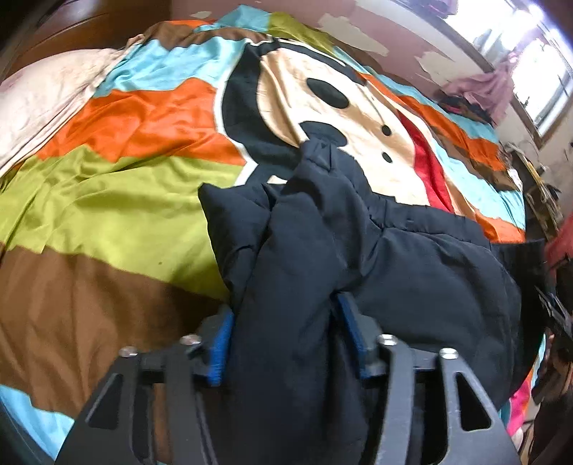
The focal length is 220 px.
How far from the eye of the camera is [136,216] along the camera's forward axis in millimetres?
215

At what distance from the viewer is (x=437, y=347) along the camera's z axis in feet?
0.394

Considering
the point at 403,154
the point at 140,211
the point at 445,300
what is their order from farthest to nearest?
the point at 403,154 > the point at 140,211 > the point at 445,300

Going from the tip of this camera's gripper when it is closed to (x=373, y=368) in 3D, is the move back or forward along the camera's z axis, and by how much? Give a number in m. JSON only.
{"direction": "back", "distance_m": 0.069}

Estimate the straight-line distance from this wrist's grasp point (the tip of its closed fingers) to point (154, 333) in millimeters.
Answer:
127

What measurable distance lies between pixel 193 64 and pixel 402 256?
53.8cm

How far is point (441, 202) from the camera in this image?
1.335 feet

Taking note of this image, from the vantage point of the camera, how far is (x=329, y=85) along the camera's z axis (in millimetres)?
414

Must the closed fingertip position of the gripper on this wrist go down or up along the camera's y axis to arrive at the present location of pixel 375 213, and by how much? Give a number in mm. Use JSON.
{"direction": "up", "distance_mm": 59}

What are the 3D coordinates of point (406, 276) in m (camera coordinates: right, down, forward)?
(0.089, 0.028, 0.144)

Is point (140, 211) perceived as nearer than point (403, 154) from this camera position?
Yes

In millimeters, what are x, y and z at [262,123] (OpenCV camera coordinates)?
(-44, -207, 350)

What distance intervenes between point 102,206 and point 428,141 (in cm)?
76.5

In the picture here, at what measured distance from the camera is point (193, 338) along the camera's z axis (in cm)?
7.5

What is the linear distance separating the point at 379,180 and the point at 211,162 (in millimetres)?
298

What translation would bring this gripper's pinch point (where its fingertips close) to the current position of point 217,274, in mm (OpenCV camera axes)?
(-70, 1, 81)

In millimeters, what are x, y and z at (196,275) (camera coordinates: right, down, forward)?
(-88, 35, 199)

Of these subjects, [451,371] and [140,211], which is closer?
[451,371]

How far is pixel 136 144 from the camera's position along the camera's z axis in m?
0.261

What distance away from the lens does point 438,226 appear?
188 millimetres

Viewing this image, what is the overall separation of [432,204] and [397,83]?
0.711 meters

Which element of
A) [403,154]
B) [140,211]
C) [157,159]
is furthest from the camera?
[403,154]

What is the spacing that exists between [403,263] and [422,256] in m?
0.024

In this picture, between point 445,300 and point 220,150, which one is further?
point 220,150

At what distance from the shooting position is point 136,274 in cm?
16.6

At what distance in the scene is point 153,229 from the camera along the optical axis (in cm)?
21.2

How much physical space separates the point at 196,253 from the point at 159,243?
0.142ft
